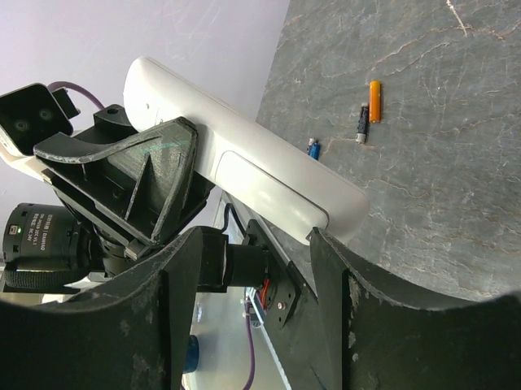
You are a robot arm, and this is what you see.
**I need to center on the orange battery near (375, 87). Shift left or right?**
From what I can see, right.

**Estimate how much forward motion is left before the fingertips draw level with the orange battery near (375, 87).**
The orange battery near (375, 87) is 20.6 cm ahead.

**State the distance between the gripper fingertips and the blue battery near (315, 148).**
My estimate: 28.3 cm.

